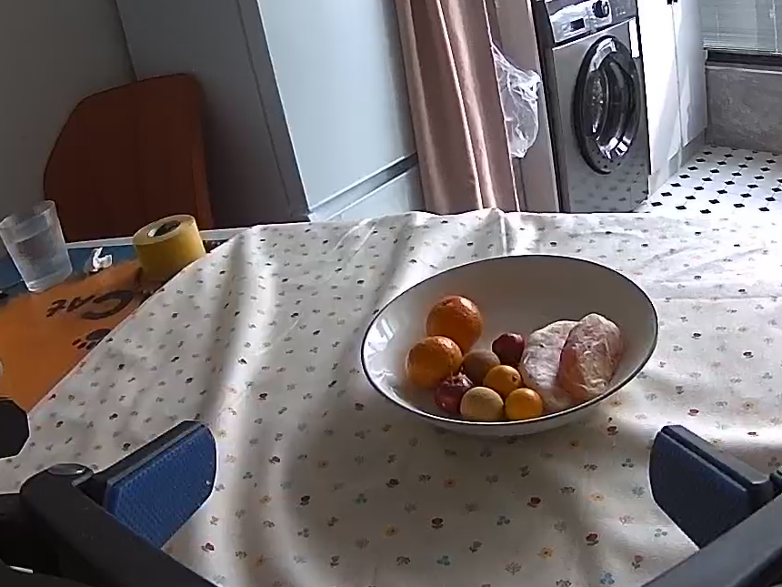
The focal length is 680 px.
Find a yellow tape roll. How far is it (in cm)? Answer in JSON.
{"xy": [170, 246], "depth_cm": 73.3}
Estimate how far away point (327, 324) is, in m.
0.59
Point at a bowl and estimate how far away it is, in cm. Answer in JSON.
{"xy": [528, 291], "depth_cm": 53.8}
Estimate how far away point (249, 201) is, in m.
1.36
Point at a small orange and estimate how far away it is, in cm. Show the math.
Location: (433, 357)
Edges: (407, 376), (455, 345)
Span in pixels = sqrt((455 - 407)^2 + (376 - 345)^2) = 57 px
Real span ≈ 3.9 cm
Depth = focal length * real span / span in pixels = 680 * 3.9 / 57 = 46.5 cm
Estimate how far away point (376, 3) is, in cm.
133.4
